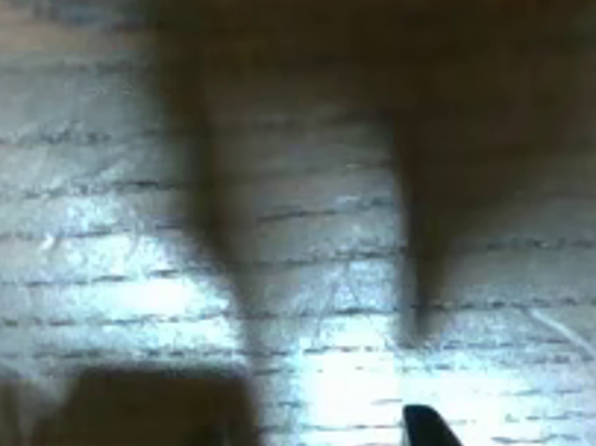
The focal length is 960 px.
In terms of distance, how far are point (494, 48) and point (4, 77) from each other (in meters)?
0.050

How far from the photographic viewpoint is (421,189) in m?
0.099

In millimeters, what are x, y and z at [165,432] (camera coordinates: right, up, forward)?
(-16, -25, 116)

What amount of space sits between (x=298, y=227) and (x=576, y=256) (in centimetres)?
3.0

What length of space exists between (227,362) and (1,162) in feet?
0.111

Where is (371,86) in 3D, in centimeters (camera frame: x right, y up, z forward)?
(0.7, 1.4, 9.5)

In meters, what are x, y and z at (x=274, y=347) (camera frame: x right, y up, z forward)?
(-0.003, -0.014, 0.109)

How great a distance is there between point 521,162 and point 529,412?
3.1 centimetres

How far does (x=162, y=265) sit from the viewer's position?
0.106 m

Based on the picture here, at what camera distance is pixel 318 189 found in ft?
0.329

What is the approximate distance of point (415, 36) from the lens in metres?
0.092

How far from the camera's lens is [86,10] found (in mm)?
94

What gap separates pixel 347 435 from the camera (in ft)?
0.372

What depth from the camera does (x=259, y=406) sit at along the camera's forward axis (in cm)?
11.3

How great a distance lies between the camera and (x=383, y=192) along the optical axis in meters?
0.100

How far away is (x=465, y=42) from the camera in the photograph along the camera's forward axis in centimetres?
9.2
